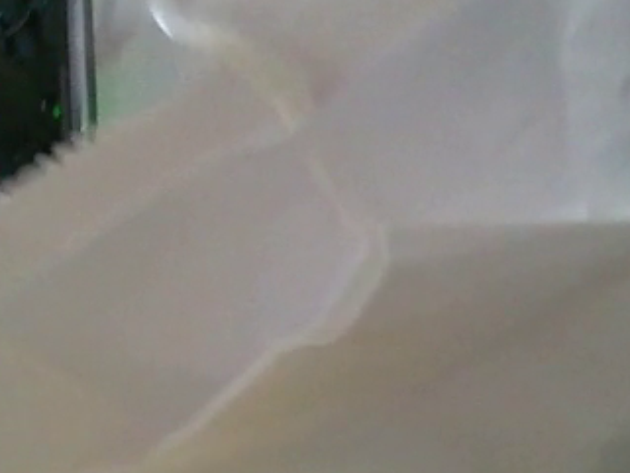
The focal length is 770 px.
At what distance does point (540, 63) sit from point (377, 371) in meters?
0.043

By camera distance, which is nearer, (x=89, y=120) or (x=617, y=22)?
(x=617, y=22)

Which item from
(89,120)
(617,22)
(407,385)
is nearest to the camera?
(617,22)

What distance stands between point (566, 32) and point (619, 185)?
21 mm

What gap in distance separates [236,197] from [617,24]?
0.144 ft

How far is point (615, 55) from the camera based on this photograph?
8.3 cm

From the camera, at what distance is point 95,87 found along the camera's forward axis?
432 millimetres

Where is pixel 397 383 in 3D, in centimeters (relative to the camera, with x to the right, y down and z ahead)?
(1.2, 2.1, 10.7)

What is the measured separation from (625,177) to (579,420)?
0.048 meters

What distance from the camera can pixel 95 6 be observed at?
0.443 metres

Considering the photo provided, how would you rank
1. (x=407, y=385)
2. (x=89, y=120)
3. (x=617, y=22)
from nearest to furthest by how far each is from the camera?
(x=617, y=22) < (x=407, y=385) < (x=89, y=120)

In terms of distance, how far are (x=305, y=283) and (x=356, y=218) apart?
0.033ft

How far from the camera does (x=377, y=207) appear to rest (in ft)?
0.296

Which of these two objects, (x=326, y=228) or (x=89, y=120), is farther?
(x=89, y=120)

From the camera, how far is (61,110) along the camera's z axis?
42.7 cm

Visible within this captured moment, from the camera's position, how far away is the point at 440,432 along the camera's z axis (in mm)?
116

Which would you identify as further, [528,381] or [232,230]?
[528,381]

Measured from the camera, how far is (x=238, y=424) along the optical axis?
9.8cm

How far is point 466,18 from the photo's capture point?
0.082 metres

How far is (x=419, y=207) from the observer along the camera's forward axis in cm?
9.1

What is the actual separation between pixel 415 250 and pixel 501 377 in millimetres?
37

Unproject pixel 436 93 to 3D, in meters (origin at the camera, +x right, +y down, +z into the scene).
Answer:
(0.013, -0.015, 0.085)

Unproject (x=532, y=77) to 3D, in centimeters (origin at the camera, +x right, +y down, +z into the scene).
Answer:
(2.4, -1.7, 8.6)
